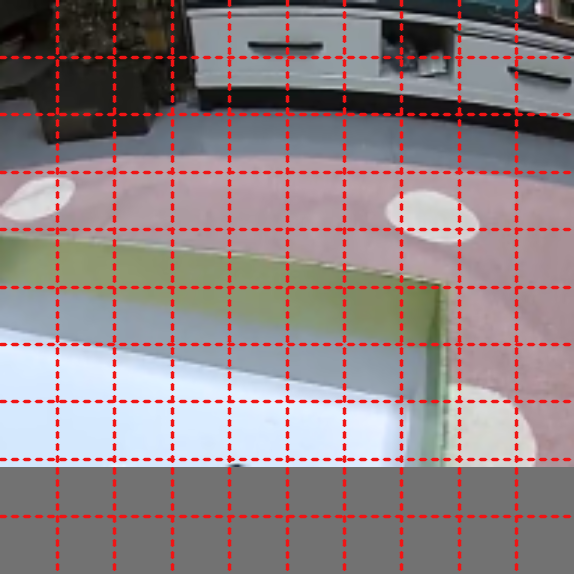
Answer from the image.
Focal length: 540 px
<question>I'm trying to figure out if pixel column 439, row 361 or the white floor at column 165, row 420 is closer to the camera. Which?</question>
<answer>pixel column 439, row 361</answer>
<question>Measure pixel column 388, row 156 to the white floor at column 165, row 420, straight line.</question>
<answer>137.5 cm</answer>
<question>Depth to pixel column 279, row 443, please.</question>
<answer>22.9 cm</answer>
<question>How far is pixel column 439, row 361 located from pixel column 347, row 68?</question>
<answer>162.1 cm</answer>
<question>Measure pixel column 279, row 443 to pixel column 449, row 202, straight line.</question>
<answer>26.0 cm</answer>
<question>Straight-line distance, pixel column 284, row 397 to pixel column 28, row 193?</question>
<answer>31.5 cm</answer>
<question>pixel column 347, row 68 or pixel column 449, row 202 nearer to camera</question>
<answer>pixel column 449, row 202</answer>
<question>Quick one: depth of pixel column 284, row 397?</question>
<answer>25.2 cm</answer>
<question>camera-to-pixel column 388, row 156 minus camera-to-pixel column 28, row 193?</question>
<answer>109.2 cm</answer>
